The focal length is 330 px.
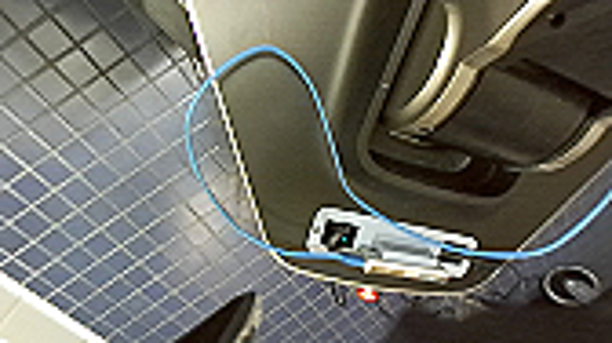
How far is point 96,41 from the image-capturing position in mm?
542

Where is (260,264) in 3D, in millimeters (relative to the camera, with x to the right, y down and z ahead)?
(-95, 199, 775)

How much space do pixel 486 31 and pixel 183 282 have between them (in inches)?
28.99

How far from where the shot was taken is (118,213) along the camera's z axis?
65.4 centimetres

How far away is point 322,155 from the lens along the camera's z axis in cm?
32.9

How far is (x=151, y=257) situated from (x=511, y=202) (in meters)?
0.673

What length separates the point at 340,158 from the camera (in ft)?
1.090

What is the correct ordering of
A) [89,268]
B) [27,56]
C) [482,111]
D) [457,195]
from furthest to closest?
[89,268], [27,56], [457,195], [482,111]

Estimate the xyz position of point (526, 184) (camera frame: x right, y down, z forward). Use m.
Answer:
(0.283, 0.005, 0.407)

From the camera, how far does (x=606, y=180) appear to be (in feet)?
2.967

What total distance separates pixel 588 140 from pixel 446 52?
0.158 metres

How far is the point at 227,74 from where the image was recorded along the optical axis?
0.286 metres

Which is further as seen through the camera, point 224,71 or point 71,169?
point 71,169

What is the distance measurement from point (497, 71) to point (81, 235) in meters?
0.740

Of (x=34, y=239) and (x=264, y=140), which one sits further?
(x=34, y=239)

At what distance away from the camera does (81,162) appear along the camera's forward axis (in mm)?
605

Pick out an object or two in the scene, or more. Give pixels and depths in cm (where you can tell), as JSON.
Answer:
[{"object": "blue cable", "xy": [267, 49]}, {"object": "floor tiles", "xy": [81, 184], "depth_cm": 61.9}]

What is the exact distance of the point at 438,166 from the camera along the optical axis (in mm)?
417
